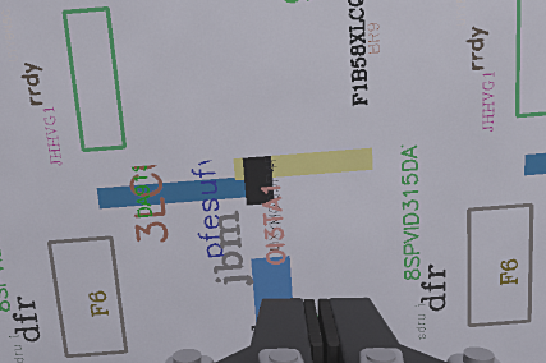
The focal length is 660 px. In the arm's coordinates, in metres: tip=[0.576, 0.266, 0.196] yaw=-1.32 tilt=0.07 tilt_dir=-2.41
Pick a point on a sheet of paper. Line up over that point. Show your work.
Sheet of paper: pixel (261, 119)
Spot straight below the gripper: (284, 196)
Error right in the picture ≈ -0.008 m
Error up in the picture ≈ 0.027 m
Picture right, in the arm's axes = (cos(yaw), sin(yaw)) = (cos(-1.32), sin(-1.32)) = (0.248, -0.969)
Picture up, in the arm's axes = (-sin(yaw), cos(yaw)) = (0.969, 0.248)
Move = error right · picture right + error up · picture up = -0.008 · (0.248, -0.969) + 0.027 · (0.969, 0.248) = (0.024, 0.014) m
Goal = tip + move = (0.576, 0.266) + (0.024, 0.014) = (0.600, 0.280) m
Length of the move = √(0.024² + 0.014²) = 0.028 m
Lined up already (within 0.02 m)? 0.028 ≥ 0.02, so no
